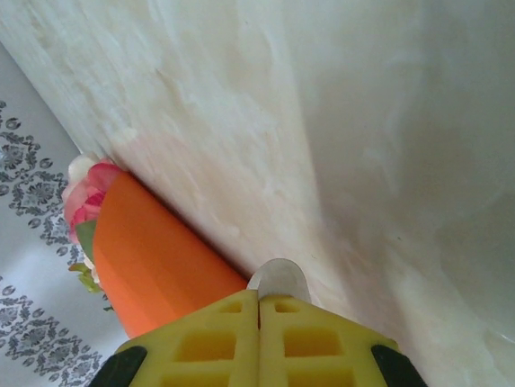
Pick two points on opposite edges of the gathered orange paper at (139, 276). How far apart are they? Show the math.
Actual size ≈ 7.8 cm
Edges: (113, 306), (186, 226)
Size in pixels = sqrt((186 - 113)^2 + (306 - 226)^2) = 108 px
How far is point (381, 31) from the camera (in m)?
0.06
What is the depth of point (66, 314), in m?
0.53
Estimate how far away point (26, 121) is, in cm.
41.0
